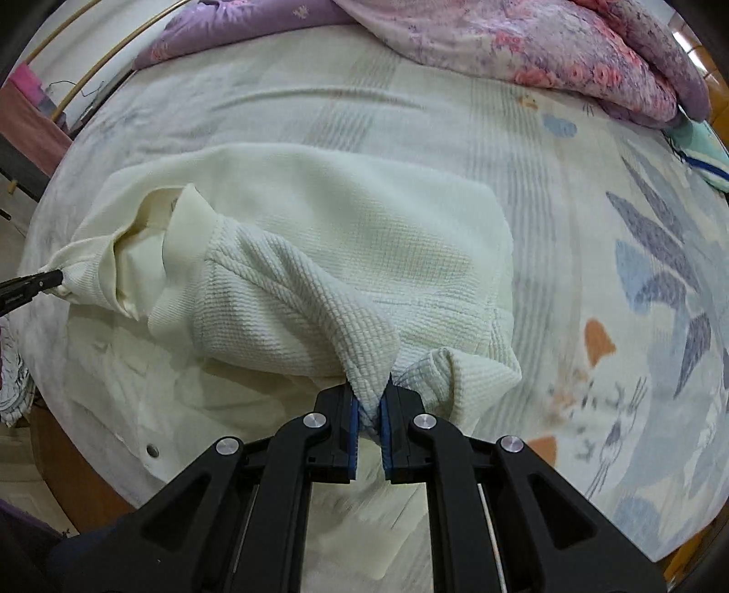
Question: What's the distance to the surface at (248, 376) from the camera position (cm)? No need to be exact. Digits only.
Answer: 20

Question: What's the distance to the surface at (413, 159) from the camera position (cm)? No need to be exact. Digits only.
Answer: 30

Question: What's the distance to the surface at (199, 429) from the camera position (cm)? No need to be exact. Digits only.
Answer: 19

